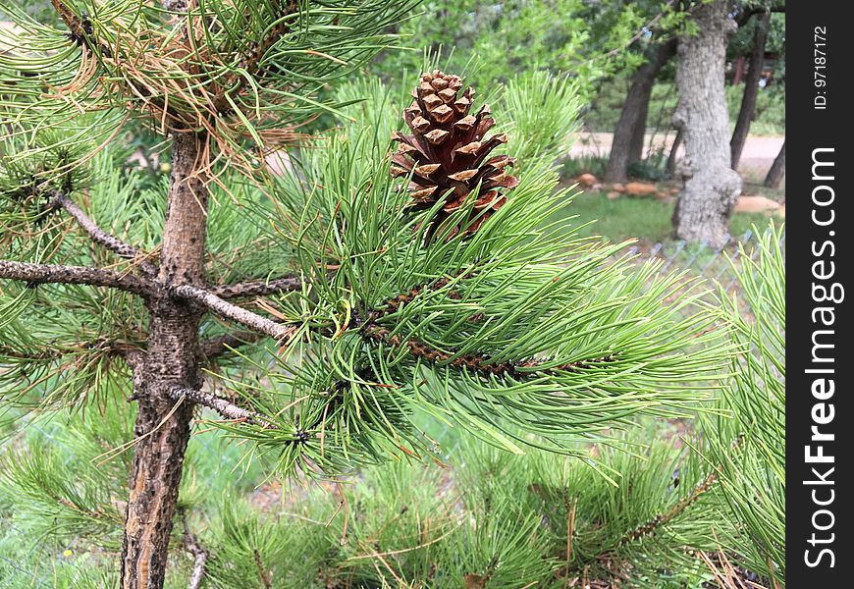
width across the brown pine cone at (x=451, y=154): 64 mm
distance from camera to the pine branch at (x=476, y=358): 462 mm
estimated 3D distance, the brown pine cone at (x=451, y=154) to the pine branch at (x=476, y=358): 110 mm
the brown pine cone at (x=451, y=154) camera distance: 480 mm
